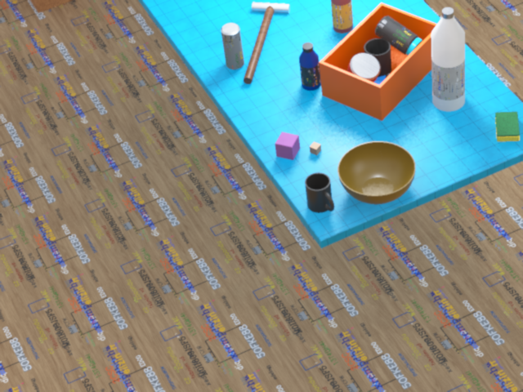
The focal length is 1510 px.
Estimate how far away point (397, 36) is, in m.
4.164
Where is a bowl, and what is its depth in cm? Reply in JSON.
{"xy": [377, 171], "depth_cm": 394.4}
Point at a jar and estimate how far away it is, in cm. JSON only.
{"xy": [397, 35], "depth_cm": 416.4}
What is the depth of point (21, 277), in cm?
504.9
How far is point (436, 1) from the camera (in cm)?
586.3
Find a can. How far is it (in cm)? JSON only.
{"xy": [232, 46], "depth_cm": 423.3}
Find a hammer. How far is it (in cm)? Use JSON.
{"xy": [262, 33], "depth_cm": 436.1}
